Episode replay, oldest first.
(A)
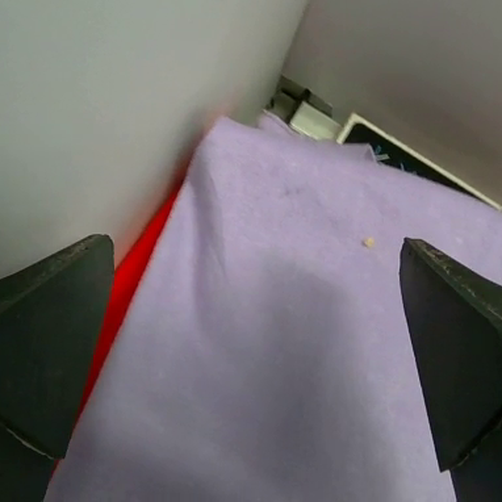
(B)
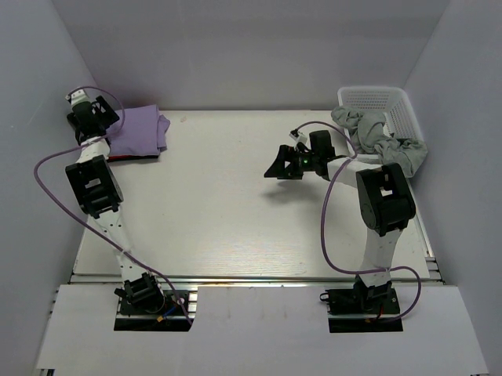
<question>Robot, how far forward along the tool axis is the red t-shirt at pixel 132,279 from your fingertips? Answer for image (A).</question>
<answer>2.1 cm</answer>
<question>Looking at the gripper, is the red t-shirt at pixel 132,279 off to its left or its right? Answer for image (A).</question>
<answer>Left</answer>
